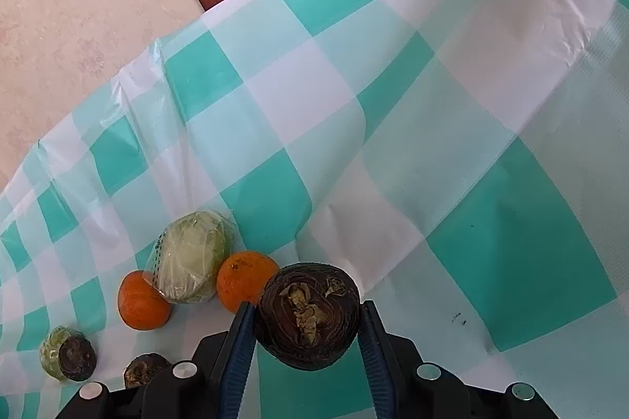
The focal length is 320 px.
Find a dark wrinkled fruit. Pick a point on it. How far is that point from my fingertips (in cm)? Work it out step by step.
Where the fingertips would meet: at (309, 320), depth ≈ 12.9 cm
Dark wrinkled fruit: at (308, 305), depth ≈ 10.7 cm
Ahead = object depth - fingertip depth = 10.7 - 12.9 = -2.2 cm
Right of the fingertips ≈ 0.0 cm
Down from the fingertips ≈ -1.1 cm
Straight-line distance = √(ahead² + right² + down²) = √((-2.2)² + 0.0² + (-1.1)²) = 2.5 cm
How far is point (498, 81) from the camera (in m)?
0.079
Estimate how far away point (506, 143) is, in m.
0.083
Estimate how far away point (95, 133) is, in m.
0.239
